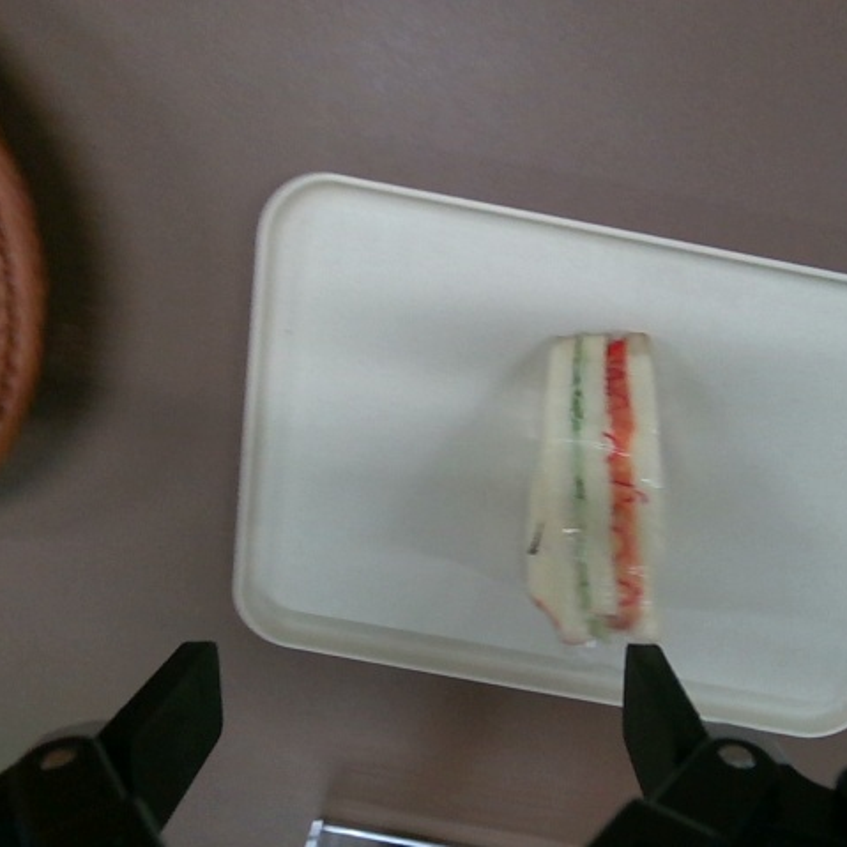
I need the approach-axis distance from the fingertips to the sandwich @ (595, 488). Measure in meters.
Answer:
About 0.140 m along the axis.
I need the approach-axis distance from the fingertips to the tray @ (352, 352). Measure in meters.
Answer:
About 0.201 m along the axis.
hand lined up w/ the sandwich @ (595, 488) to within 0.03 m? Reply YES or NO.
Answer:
NO.
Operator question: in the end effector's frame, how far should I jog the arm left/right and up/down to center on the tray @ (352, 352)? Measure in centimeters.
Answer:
It's 5.1 cm left and 6.0 cm up in the gripper's frame.
